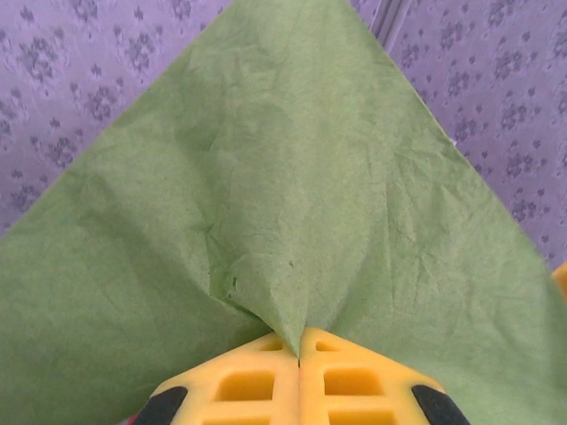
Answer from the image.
camera range to point 364,84 = 12.2 centimetres
point 366,195 distance from lens = 11.7 centimetres
spatial distance point 366,195 to point 216,343 = 6.4 centimetres
point 216,343 camera range = 9.6 centimetres
point 50,96 camera depth = 44.0 centimetres
point 386,70 distance to camera = 12.4 centimetres
